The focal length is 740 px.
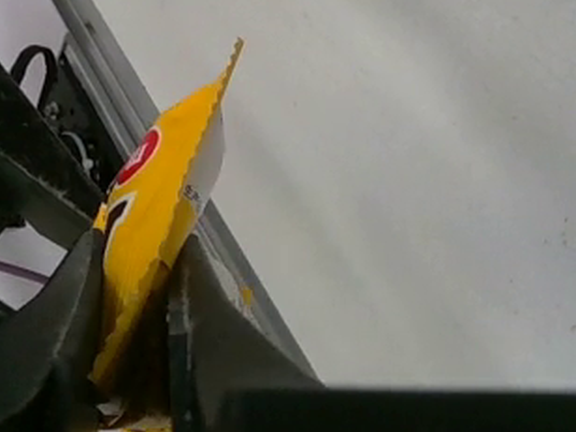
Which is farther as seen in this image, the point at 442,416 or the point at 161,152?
the point at 161,152

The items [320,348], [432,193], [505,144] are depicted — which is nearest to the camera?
[505,144]

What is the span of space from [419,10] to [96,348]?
27.1 cm

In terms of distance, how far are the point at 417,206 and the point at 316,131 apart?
0.073 metres

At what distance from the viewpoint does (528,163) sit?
30.7cm

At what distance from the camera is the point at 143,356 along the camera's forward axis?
11.5cm

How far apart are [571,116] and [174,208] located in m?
0.214

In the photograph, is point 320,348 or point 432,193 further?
point 320,348

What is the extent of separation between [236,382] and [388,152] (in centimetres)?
29.0

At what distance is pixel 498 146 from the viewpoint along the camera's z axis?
12.44 inches

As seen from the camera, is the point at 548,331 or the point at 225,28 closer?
the point at 548,331

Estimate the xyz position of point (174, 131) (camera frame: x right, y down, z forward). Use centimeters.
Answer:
(-2.2, -1.6, 13.9)

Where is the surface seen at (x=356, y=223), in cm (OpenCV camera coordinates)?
(3.3, 0.3, 37.6)

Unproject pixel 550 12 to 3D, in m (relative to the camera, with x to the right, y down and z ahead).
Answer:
(0.100, -0.079, 0.294)

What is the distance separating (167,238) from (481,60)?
0.232 m

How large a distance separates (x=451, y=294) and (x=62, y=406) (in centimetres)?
27.8

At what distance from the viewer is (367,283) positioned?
374 millimetres

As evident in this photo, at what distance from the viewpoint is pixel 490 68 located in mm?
315

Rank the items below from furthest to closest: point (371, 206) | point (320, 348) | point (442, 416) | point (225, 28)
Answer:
point (225, 28) > point (320, 348) > point (371, 206) > point (442, 416)

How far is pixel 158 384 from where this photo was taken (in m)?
0.118

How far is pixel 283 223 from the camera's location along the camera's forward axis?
0.416 meters

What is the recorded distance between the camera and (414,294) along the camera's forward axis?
35.4 centimetres

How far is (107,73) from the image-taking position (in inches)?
21.66
